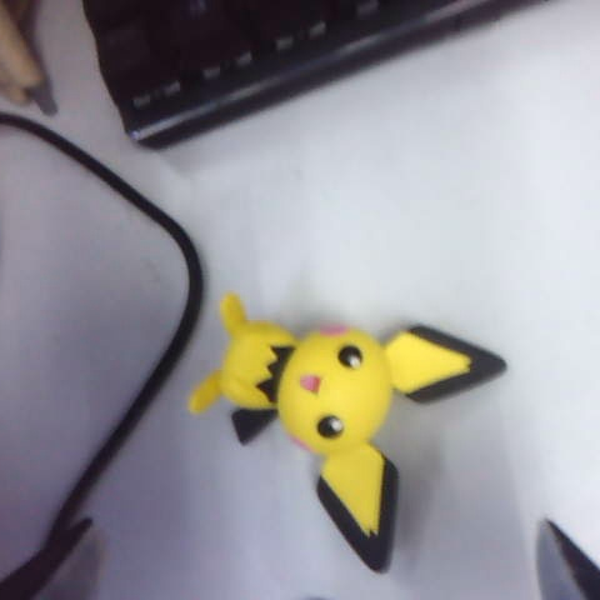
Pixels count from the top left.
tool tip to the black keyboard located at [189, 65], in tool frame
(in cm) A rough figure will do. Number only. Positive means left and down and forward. +4, -6, +11
